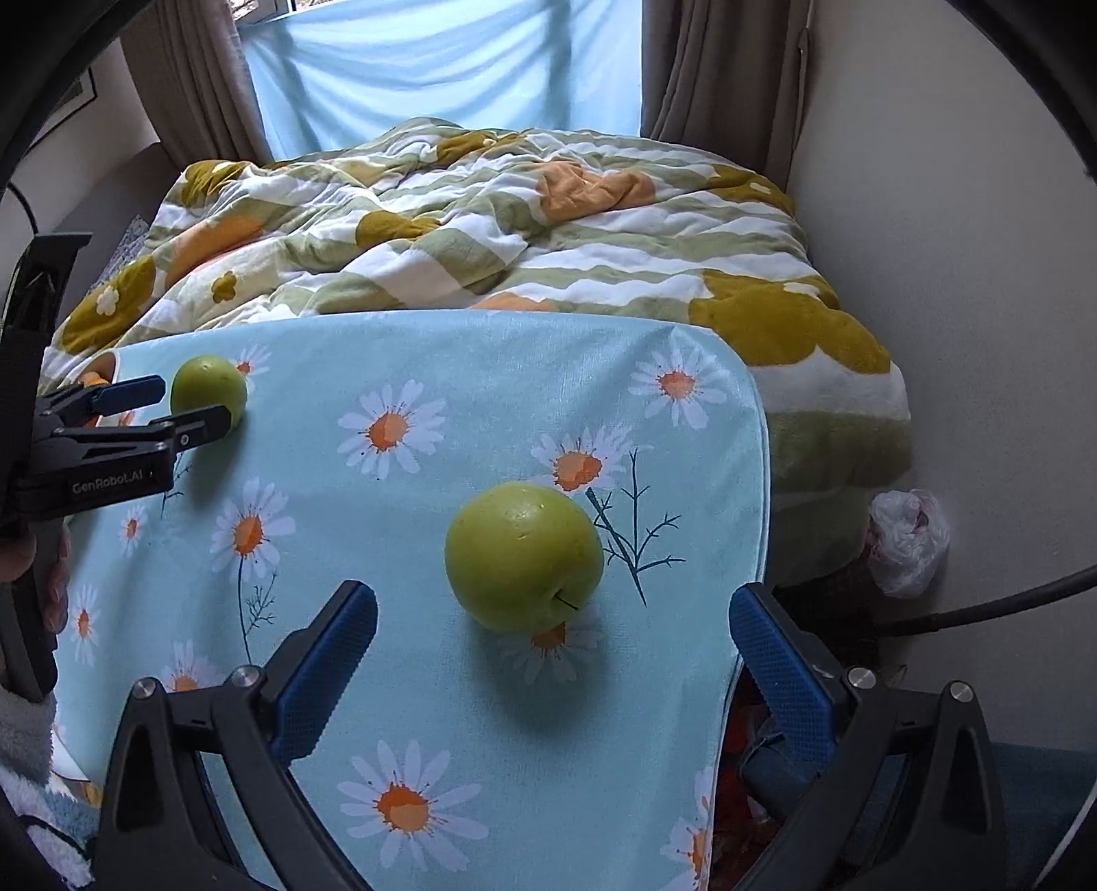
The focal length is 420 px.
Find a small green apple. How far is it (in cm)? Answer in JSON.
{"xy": [523, 549], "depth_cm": 12.8}
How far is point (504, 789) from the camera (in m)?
0.129
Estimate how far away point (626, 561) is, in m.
0.173
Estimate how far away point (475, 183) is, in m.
0.700
